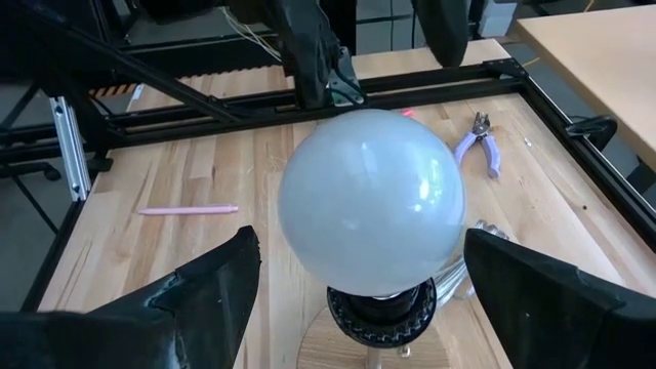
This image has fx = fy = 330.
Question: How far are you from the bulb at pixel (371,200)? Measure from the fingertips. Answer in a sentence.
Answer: It measures 2.2 centimetres.

